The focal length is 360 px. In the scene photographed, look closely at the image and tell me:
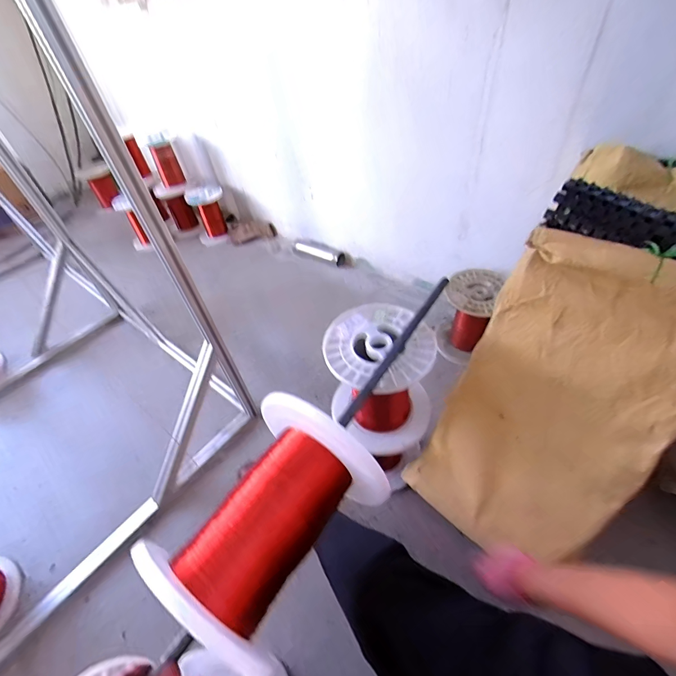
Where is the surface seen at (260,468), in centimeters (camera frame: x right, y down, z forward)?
(-9.8, 16.4, 45.2)

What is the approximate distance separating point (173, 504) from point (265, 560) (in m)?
0.801

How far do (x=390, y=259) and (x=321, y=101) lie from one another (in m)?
0.567

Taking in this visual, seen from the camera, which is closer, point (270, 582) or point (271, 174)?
point (270, 582)

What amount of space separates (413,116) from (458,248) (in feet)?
1.294

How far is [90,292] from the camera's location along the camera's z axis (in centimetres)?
137.6

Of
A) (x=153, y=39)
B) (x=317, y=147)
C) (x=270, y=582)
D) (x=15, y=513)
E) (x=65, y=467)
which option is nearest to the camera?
(x=270, y=582)

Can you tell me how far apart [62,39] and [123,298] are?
0.943 m

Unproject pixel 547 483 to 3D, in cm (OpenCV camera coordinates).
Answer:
(35.8, 24.9, 61.3)

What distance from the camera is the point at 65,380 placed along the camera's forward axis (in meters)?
1.282

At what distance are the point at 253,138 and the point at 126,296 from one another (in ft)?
2.550

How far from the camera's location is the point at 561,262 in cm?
55.3

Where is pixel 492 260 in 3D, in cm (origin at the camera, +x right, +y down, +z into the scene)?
(45.8, -23.0, 106.2)

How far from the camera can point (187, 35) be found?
1.318 m

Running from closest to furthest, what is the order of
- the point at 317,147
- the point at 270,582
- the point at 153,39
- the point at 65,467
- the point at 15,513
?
the point at 270,582 < the point at 15,513 < the point at 65,467 < the point at 317,147 < the point at 153,39

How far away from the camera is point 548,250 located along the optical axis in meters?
0.568

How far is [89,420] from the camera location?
3.818 ft

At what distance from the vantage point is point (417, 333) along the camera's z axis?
64.9 centimetres

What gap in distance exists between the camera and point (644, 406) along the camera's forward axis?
52.9 cm

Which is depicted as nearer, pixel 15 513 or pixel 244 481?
pixel 244 481

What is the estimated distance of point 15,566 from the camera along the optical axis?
33.29 inches

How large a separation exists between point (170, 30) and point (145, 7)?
0.376ft

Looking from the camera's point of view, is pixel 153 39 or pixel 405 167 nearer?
pixel 405 167
